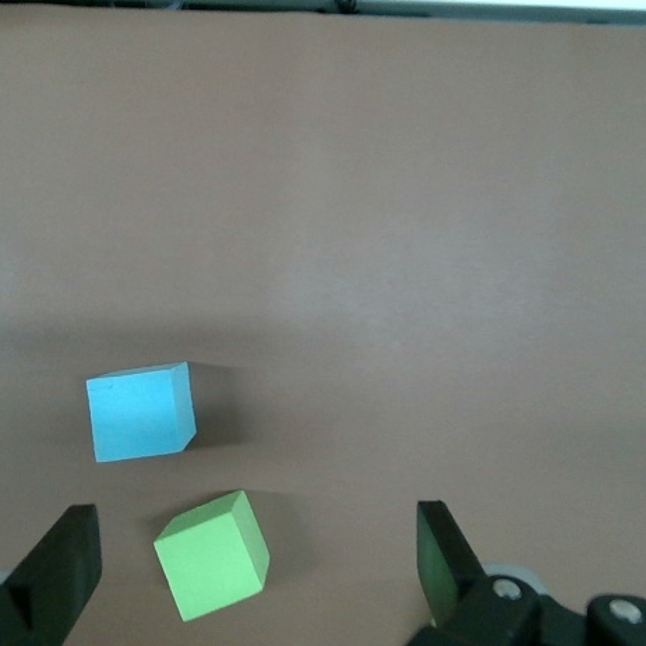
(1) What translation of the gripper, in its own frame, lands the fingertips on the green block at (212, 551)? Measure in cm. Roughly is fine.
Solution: Left by 4 centimetres, down by 13 centimetres and forward by 19 centimetres.
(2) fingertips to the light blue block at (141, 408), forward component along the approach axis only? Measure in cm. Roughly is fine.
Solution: About 21 centimetres.
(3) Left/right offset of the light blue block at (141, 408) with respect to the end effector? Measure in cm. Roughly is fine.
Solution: Left by 9 centimetres.
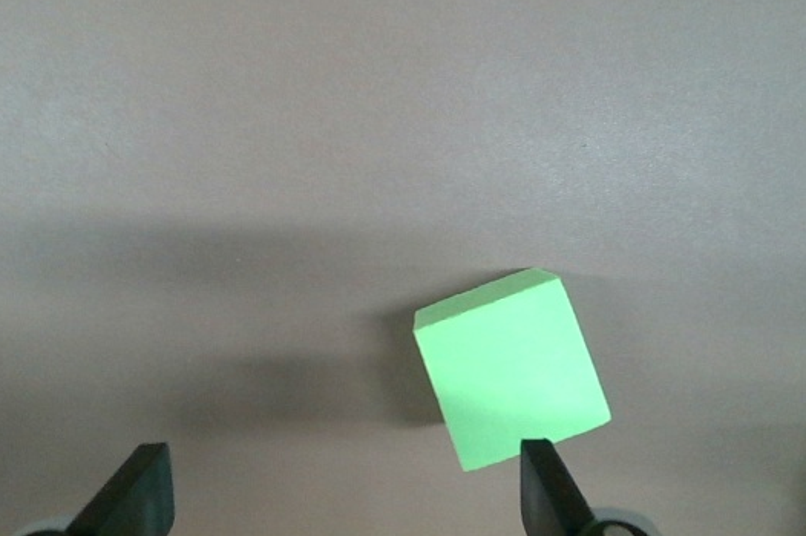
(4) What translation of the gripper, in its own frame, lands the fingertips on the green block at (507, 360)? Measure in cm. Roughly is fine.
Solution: Right by 6 centimetres, up by 1 centimetre and forward by 6 centimetres.
